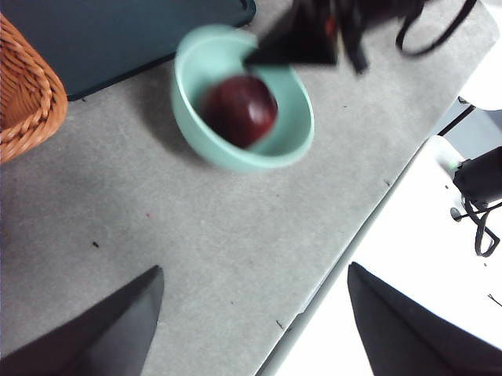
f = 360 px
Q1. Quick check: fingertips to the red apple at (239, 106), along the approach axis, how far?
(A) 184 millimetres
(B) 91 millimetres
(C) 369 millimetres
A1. (A)

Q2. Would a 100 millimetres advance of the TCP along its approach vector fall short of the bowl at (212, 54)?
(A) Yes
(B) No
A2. (A)

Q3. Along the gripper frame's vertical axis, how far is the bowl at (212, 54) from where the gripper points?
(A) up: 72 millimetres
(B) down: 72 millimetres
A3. (A)

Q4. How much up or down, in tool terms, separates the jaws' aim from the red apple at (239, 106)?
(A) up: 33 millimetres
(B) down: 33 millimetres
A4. (A)

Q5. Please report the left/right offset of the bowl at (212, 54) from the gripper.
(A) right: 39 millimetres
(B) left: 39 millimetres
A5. (B)

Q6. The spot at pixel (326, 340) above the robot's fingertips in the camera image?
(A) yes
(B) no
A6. (B)

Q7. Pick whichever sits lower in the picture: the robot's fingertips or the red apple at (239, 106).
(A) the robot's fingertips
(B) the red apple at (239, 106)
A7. (A)

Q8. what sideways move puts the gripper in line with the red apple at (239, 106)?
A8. left: 15 millimetres

